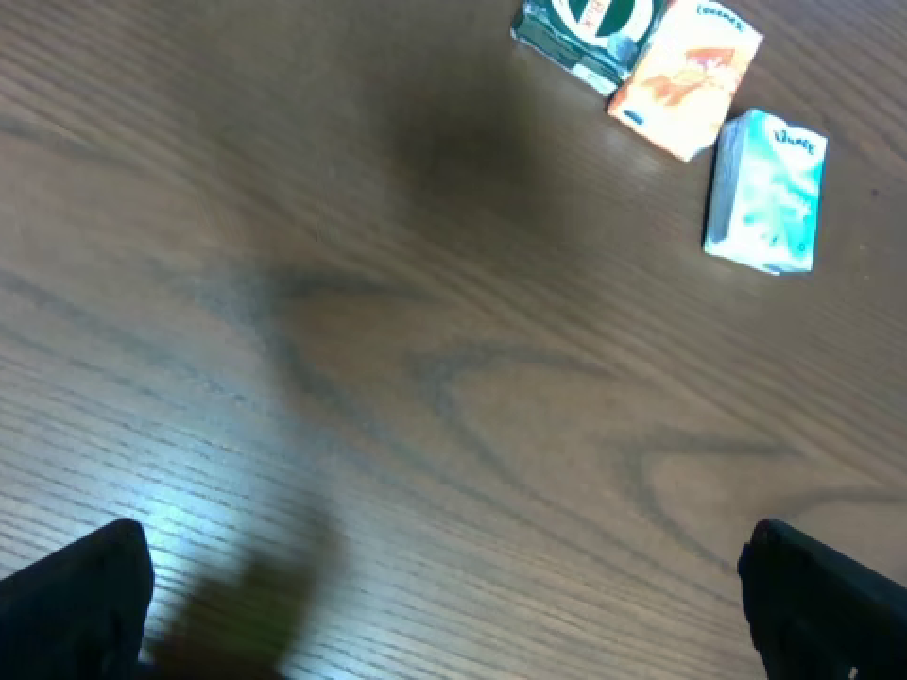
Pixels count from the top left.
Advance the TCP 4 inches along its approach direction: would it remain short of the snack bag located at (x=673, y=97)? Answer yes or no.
yes
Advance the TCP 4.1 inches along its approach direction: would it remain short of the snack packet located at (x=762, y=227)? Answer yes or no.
yes
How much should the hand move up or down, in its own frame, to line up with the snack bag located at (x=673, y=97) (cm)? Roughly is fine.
up 5 centimeters
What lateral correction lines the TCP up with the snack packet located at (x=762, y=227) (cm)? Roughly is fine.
right 16 centimeters
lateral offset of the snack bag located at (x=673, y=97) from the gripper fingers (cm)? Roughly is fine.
right 12 centimeters
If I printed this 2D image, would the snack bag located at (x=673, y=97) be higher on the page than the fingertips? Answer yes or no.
yes
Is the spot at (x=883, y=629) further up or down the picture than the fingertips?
down
